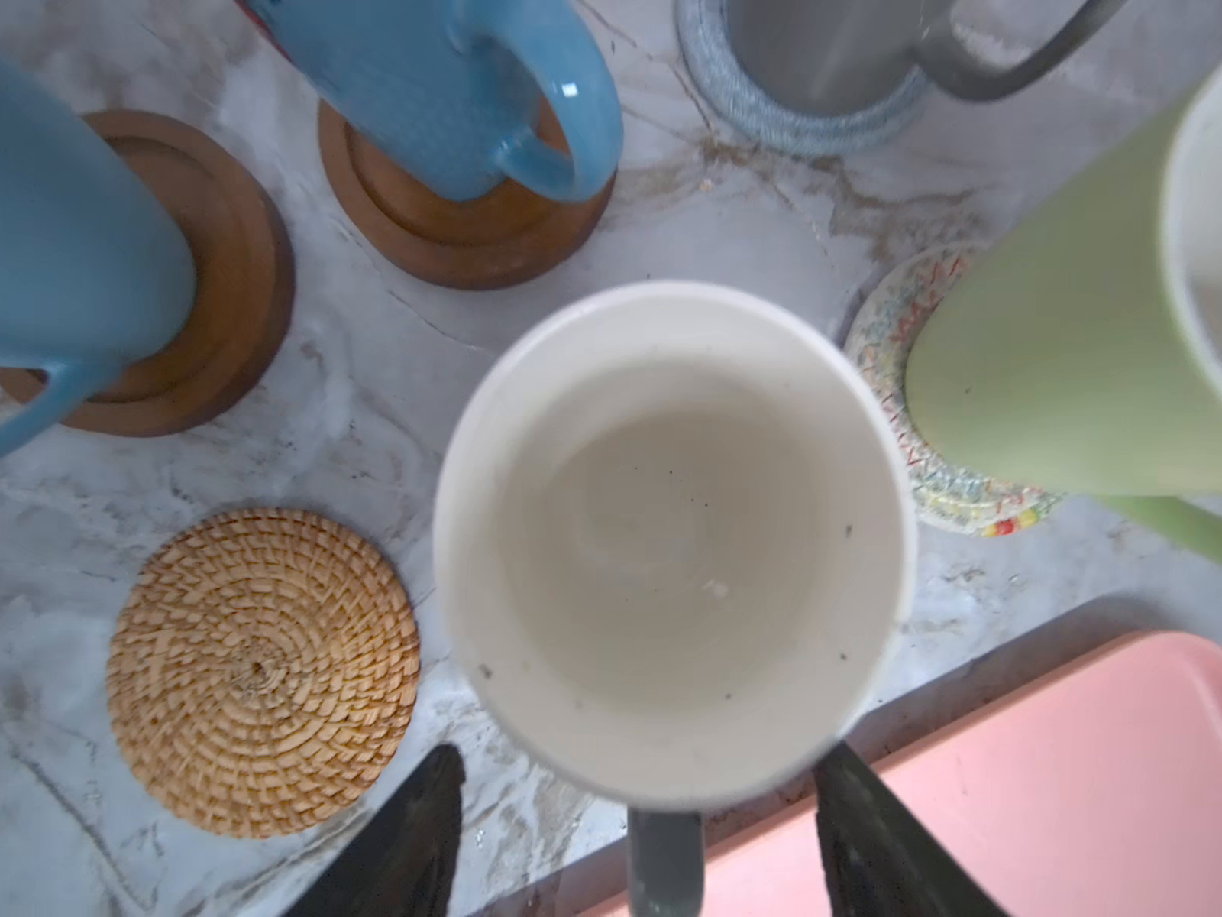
grip width for the rattan coaster at pixel (x=261, y=675) (m): 0.099
the grey-blue woven coaster at pixel (x=784, y=127) observed depth (m): 0.188
farthest of the light blue mug and the brown wooden disc: brown wooden disc
